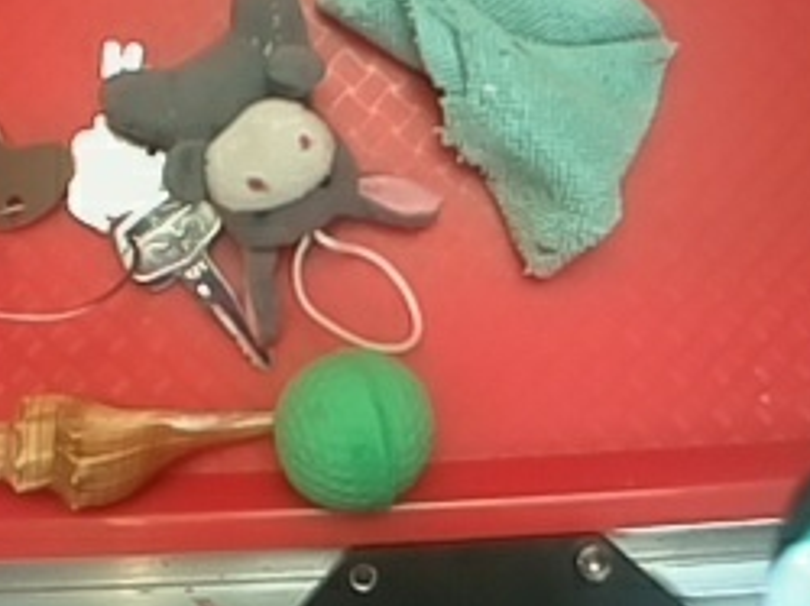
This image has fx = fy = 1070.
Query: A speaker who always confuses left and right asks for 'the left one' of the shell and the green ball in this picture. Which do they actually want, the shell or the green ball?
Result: the green ball
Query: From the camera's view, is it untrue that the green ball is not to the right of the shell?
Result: yes
